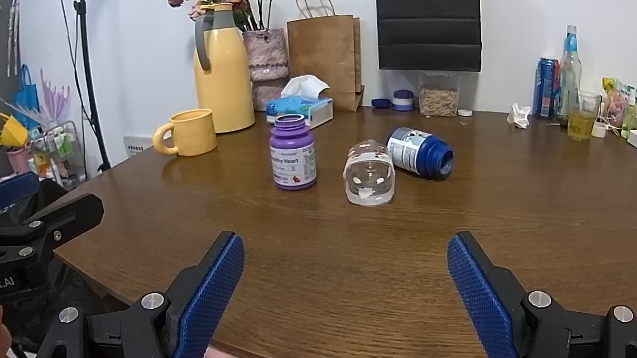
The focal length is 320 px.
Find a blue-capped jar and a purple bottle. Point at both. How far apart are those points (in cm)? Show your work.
Blue-capped jar: pixel (425, 154), depth: about 44.5 cm
Purple bottle: pixel (291, 143), depth: about 42.7 cm
Offset in the image plane: about 18.5 cm
Depth offset = 44.5 - 42.7 = 1.8 cm
Straight-line distance = sqrt(offset in the image plane^2 + depth offset^2) = sqrt(18.5^2 + 1.8^2) = 18.6 cm
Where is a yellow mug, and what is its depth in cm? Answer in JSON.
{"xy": [194, 135], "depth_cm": 58.7}
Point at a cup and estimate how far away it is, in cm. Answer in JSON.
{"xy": [586, 105], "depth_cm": 63.6}
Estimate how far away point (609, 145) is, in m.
0.555
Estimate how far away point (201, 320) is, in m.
0.074
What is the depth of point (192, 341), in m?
0.066
